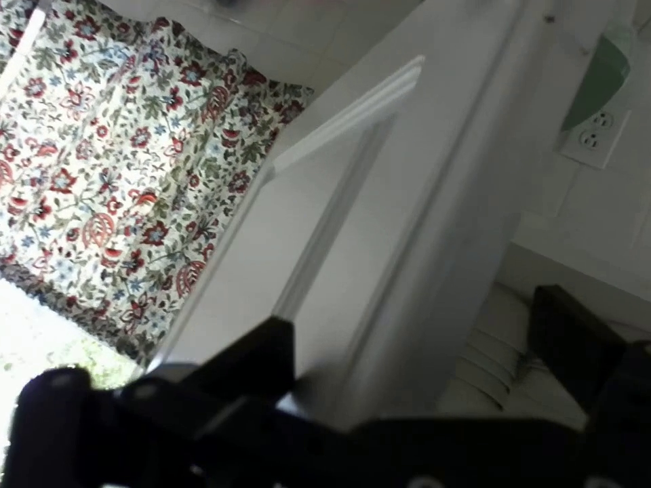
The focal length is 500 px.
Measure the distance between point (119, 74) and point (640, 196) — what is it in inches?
33.37

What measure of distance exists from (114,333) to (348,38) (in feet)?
2.039

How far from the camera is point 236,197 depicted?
0.760 metres

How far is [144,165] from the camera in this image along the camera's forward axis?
81.0 cm

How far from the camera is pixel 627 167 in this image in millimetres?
778

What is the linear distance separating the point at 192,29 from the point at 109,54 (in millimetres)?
154

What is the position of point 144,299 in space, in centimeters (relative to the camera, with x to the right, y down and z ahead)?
(-27.9, 8.6, 75.6)

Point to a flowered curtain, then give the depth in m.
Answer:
[93,156], 0.790 m

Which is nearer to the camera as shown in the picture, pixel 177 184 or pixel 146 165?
pixel 177 184

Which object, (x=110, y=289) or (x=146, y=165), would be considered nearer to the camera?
(x=110, y=289)

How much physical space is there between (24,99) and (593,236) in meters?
0.948

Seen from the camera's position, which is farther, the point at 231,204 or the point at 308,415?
the point at 231,204

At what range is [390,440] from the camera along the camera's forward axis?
0.265 feet

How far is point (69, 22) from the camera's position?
0.856 meters

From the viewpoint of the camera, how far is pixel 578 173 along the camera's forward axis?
2.560ft

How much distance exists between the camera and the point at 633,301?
0.481 m

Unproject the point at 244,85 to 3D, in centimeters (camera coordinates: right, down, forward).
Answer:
(-13.0, -25.4, 79.3)

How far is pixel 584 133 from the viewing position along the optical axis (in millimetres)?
794
